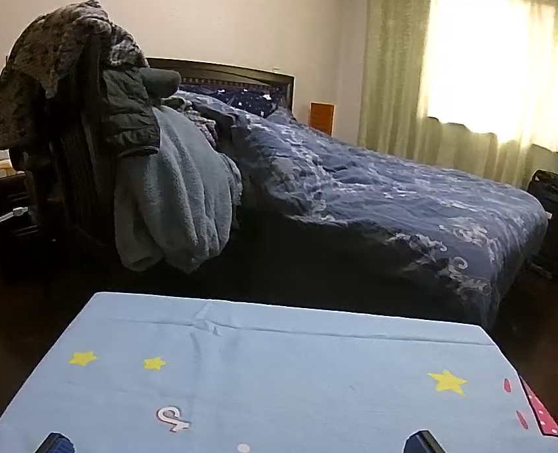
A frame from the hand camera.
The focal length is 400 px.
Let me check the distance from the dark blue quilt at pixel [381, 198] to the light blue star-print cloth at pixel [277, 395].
72.2 centimetres.
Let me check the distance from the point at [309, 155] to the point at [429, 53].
276.1 centimetres.
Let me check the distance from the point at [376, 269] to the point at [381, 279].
2.4 centimetres.
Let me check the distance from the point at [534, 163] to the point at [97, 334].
328.7 centimetres.
